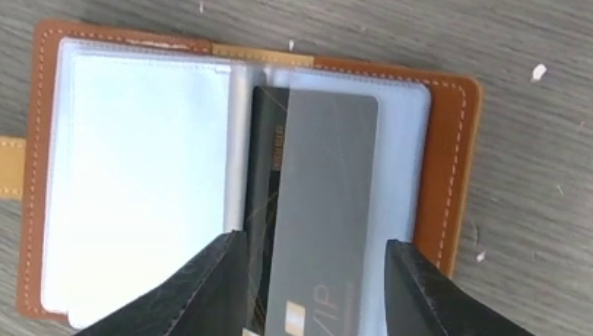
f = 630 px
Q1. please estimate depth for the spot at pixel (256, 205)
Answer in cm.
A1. 19.4

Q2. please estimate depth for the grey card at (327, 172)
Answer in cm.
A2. 17.8

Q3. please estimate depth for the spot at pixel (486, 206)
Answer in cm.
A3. 20.5

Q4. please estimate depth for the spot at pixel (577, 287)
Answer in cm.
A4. 20.1

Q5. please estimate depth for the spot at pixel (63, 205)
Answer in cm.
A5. 21.1

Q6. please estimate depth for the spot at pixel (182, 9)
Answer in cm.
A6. 22.3

